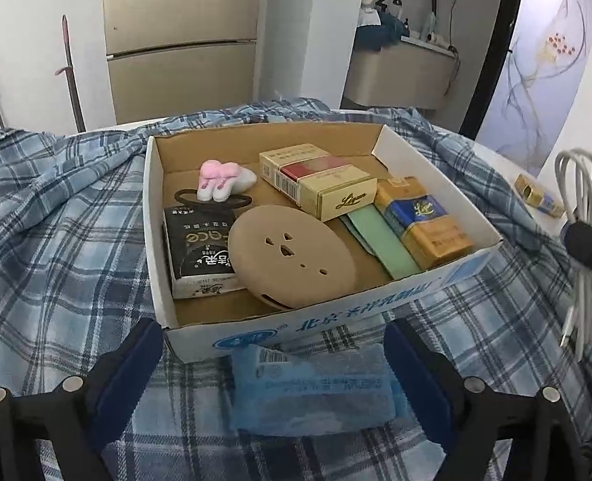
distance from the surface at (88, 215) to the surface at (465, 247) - 30.2 centimetres
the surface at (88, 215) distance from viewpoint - 20.5 centimetres
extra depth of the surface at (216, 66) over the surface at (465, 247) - 70.2 centimetres
